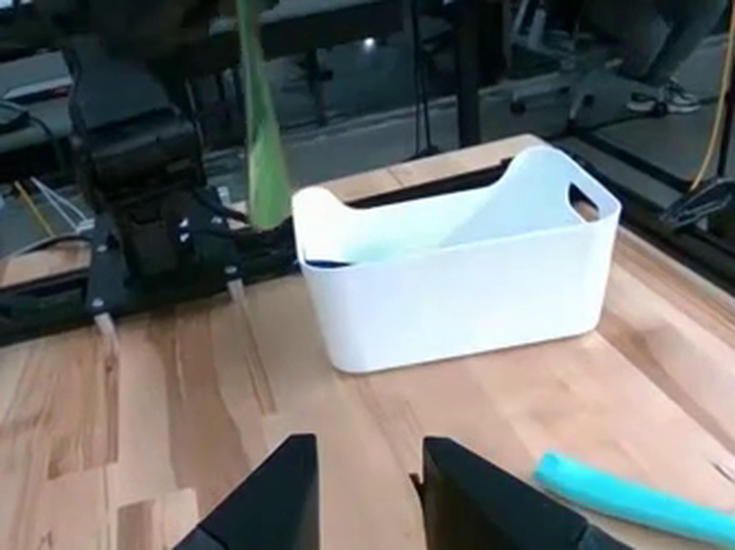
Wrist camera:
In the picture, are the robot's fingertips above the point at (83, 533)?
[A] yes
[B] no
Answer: A
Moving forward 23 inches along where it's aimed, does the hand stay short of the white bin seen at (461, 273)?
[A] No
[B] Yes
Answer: A
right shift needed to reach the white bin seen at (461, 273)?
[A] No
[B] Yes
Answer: B
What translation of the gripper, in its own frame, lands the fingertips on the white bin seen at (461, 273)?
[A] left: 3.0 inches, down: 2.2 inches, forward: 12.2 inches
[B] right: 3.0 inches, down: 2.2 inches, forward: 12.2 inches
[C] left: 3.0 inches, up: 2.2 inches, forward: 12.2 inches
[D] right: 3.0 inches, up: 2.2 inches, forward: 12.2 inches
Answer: B
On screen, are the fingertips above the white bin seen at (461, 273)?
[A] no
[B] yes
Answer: A
